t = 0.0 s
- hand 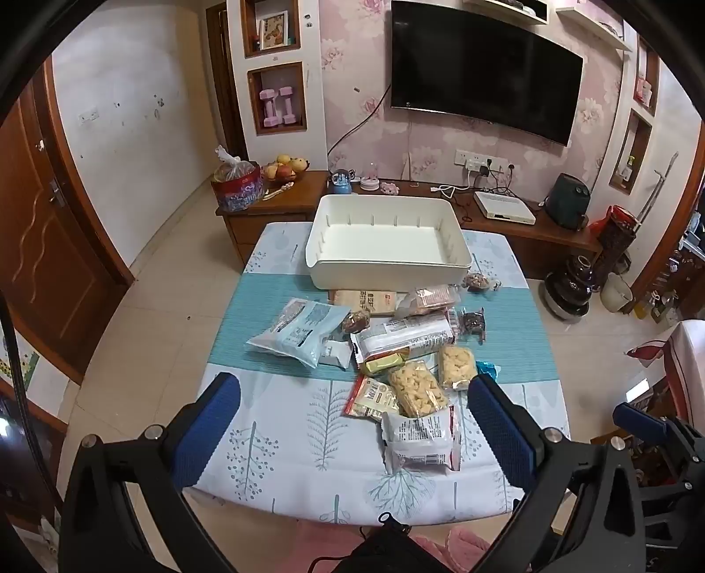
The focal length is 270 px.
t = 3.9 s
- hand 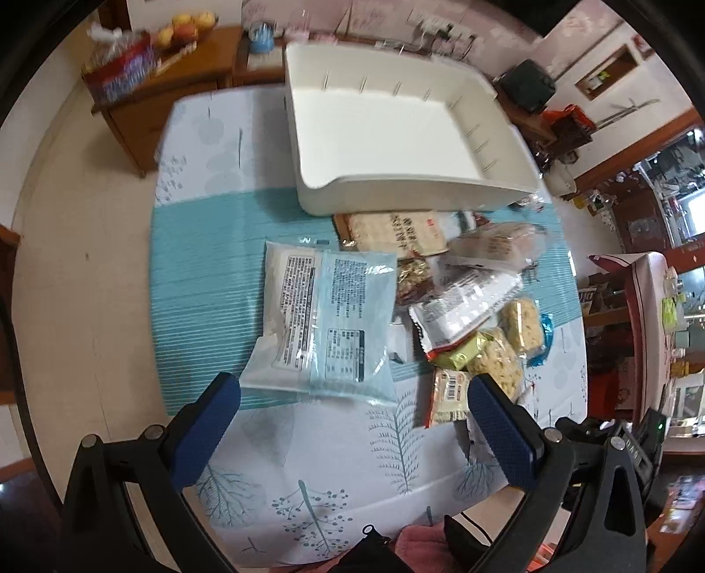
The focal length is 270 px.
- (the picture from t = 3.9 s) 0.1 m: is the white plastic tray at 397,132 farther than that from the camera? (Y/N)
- Y
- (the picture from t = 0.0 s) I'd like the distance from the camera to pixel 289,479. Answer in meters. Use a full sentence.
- Looking through the camera, pixel 289,479 is about 0.321 m away.
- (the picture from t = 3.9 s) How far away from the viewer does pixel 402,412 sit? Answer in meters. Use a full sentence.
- Seen from the camera, pixel 402,412 lies at a depth of 0.278 m.
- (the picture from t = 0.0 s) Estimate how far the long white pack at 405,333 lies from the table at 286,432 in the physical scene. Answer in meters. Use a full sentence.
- Measured point to point, the table at 286,432 and the long white pack at 405,333 are 0.244 m apart.
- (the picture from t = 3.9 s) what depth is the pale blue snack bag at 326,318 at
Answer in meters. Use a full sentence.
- The distance between the lens and the pale blue snack bag at 326,318 is 0.229 m.
